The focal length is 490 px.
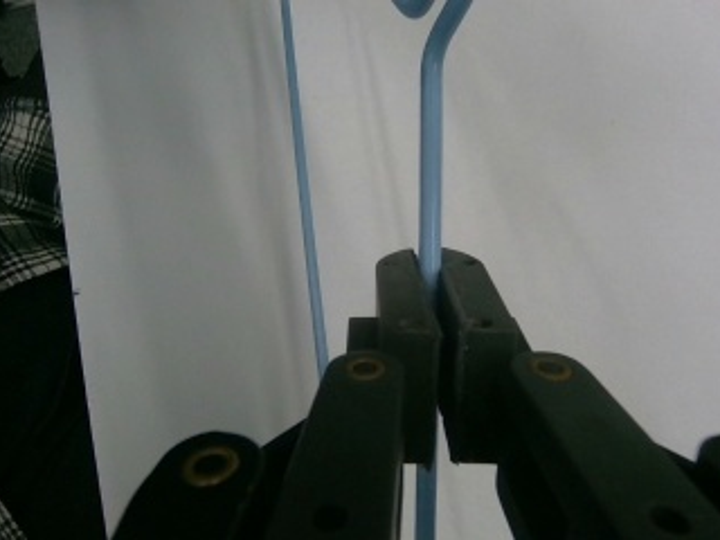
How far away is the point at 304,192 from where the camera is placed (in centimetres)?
25.8

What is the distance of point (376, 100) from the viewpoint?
0.272 metres

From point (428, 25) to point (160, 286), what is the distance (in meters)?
0.208

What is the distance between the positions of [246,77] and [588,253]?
20.9 cm

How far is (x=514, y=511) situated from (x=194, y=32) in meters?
0.299

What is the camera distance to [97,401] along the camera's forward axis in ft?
0.770

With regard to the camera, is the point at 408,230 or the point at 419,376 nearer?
the point at 419,376

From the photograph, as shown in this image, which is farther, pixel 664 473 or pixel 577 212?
pixel 577 212

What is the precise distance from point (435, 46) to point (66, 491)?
0.292 m

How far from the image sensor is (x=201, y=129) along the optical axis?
0.269 metres

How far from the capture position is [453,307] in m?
0.088

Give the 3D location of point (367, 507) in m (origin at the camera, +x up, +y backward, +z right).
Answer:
(-0.025, -0.051, 0.001)

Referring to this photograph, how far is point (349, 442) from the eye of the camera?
2.37 inches

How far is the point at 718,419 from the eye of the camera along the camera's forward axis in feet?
0.729

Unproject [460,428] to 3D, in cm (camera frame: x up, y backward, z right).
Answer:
(-2.7, -8.1, 1.7)

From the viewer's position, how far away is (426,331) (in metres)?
0.080

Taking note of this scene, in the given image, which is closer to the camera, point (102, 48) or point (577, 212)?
point (577, 212)

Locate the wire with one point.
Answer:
[433,147]
